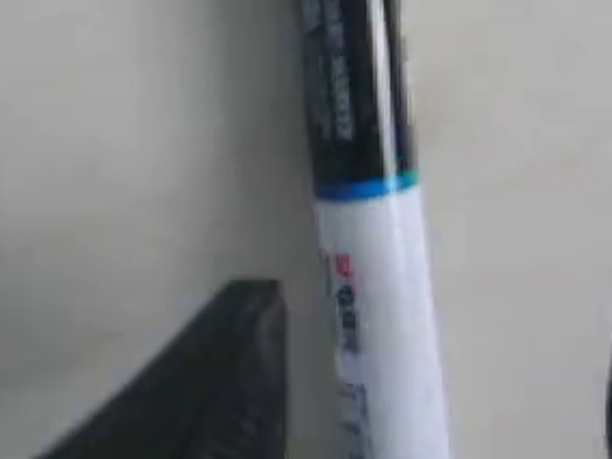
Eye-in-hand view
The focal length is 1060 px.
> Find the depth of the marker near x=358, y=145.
roughly 152 mm
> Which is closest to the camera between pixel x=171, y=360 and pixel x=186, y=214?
pixel x=171, y=360
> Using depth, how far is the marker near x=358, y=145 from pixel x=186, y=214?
roughly 30 mm
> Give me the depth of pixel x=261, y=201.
roughly 164 mm
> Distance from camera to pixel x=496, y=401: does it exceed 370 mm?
no
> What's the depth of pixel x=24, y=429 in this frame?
roughly 172 mm
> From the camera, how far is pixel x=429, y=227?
roughly 166 mm
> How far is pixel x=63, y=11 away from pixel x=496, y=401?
roughly 90 mm
